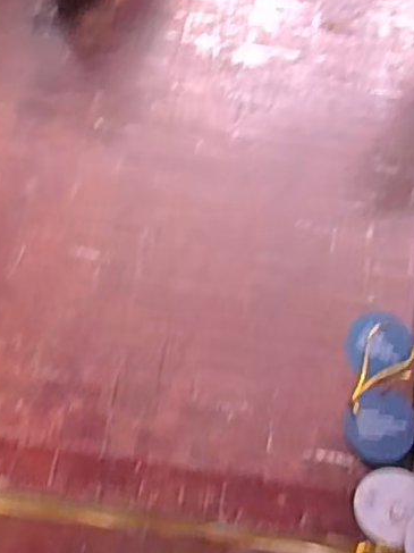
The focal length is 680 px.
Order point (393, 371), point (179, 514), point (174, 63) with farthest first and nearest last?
point (174, 63), point (393, 371), point (179, 514)

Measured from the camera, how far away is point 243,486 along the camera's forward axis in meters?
0.478

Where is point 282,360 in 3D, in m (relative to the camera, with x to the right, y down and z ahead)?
(0.057, 0.063, 0.510)

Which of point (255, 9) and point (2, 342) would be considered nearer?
point (2, 342)

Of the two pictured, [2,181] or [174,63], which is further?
[174,63]

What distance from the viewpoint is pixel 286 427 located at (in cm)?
49.6

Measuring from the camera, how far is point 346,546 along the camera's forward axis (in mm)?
469

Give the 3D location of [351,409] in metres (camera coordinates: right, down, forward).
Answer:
(0.105, 0.098, 0.502)

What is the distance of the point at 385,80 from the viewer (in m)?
0.623

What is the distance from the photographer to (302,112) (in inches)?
23.59

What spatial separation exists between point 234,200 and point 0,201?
188mm

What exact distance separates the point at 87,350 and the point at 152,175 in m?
0.156

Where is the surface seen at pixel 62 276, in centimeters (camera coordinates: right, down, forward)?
(-11.2, 0.0, 52.1)

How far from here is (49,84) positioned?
0.584 m

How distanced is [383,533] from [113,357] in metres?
0.227

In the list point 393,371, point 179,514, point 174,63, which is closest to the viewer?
point 179,514

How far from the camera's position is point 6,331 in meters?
0.500

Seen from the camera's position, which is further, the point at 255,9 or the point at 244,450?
the point at 255,9

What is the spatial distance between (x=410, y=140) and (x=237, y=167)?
153 millimetres

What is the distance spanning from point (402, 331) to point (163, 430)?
0.198m

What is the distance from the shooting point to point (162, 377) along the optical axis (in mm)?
502

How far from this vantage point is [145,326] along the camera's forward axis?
0.513 meters

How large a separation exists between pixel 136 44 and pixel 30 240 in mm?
206
